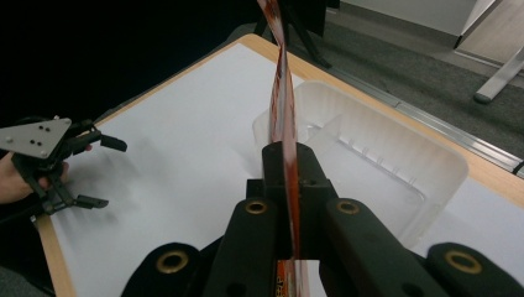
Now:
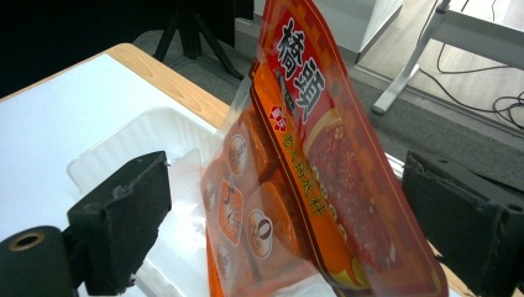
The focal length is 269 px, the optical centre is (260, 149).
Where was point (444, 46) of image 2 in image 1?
out of view
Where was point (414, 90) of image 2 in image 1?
out of view
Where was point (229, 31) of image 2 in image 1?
[318, 21]
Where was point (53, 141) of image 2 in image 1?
[214, 111]
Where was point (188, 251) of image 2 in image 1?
hidden
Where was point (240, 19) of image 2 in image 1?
[327, 9]
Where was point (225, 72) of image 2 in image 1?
[313, 60]
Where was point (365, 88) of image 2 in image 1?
[465, 74]
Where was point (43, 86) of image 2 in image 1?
[198, 70]
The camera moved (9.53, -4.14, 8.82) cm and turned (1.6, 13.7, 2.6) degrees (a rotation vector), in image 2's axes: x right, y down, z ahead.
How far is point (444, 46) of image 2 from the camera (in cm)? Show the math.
Same point in image 1: out of view, so can't triangulate
Depth ~ 176.4 cm
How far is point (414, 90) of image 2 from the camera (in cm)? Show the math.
Same point in image 1: out of view, so can't triangulate
Depth ~ 150.0 cm
